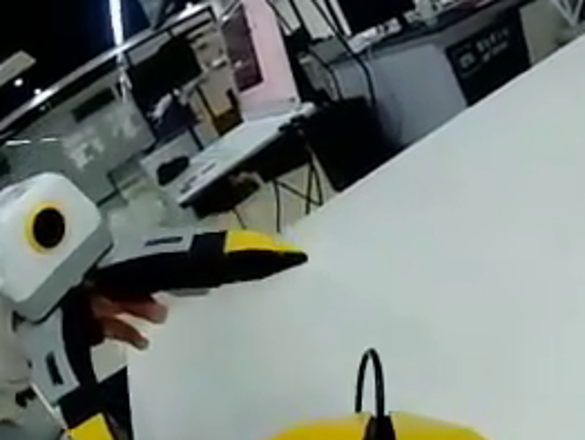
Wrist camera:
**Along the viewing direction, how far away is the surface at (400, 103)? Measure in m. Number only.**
2.460

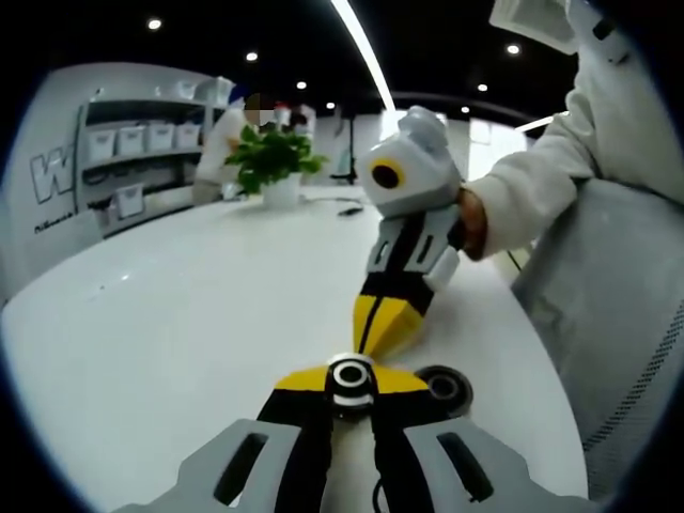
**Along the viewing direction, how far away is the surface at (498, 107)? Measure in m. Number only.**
2.930

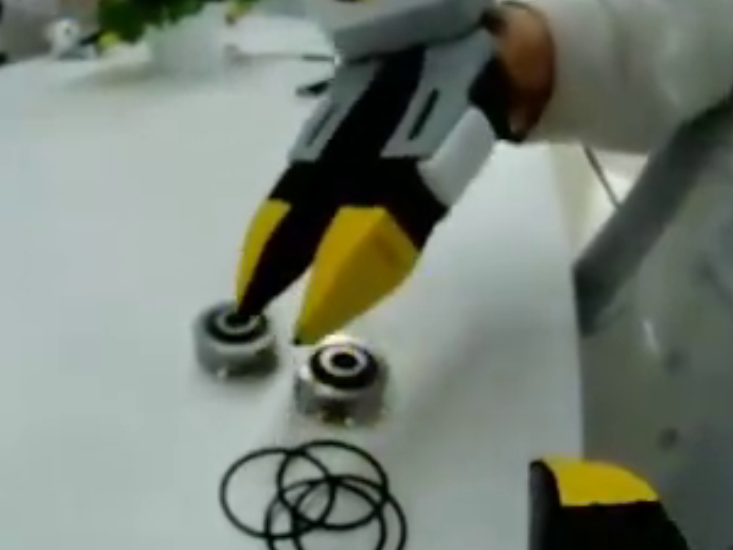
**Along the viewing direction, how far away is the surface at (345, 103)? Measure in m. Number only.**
0.211

